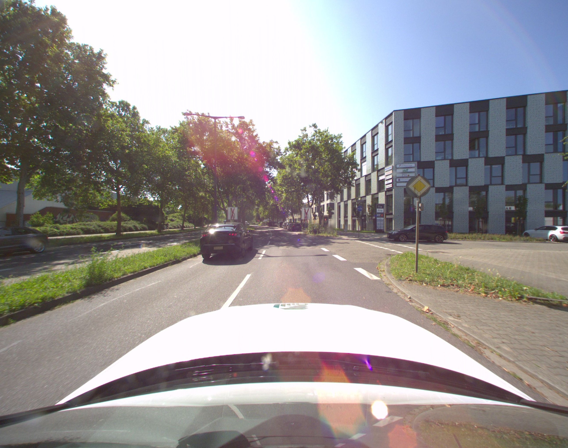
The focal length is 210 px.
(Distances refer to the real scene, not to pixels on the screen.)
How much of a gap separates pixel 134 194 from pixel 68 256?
2387cm

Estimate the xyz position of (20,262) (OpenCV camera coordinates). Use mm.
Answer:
(-11596, 1708, 9210)

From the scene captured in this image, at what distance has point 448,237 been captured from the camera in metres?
16.6

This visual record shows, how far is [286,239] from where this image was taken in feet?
64.0

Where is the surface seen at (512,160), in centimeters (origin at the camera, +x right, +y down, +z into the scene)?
(2940, -807, 2781)

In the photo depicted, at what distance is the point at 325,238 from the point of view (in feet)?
67.5

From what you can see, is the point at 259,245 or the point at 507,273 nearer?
the point at 507,273

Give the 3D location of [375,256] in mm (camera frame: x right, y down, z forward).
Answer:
(3964, 1529, 9683)

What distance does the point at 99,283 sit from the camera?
5.26 m

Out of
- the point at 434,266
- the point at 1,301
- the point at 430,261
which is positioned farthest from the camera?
the point at 430,261

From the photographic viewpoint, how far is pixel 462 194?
29.1m

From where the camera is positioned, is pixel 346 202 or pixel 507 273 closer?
pixel 507 273

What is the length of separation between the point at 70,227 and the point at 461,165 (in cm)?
5360

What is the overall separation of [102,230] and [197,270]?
35411mm

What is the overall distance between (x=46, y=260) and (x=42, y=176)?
18439mm

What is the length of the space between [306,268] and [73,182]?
2592 cm

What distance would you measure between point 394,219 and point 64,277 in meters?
33.5

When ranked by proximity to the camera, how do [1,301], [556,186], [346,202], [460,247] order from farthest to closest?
1. [346,202]
2. [556,186]
3. [460,247]
4. [1,301]

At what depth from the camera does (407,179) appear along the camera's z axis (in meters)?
30.7

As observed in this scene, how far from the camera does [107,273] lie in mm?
5679

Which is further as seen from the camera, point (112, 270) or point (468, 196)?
point (468, 196)

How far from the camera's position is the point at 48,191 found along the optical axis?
2034cm

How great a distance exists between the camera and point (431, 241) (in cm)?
1705
